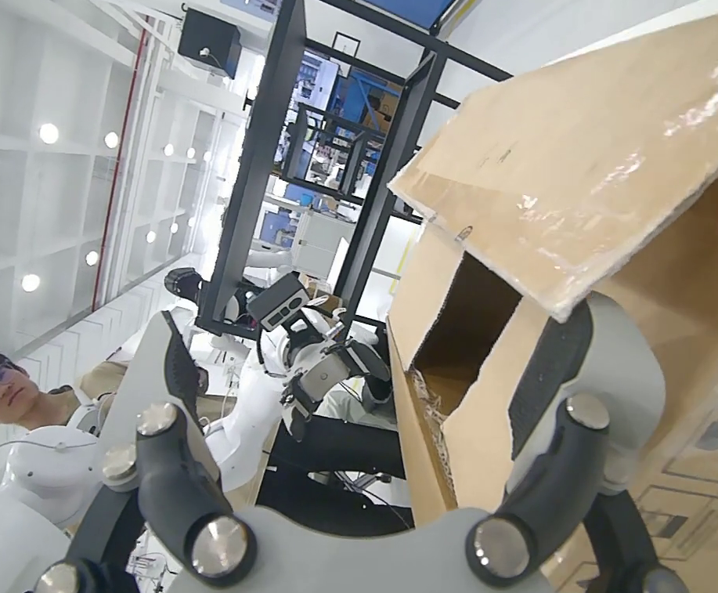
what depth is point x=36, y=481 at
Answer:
About 504 millimetres
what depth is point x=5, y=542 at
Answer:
About 375 millimetres
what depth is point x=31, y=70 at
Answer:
About 3641 millimetres
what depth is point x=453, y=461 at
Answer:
About 217 millimetres
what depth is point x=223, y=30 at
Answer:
About 3610 millimetres
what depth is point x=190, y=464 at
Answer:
About 72 millimetres
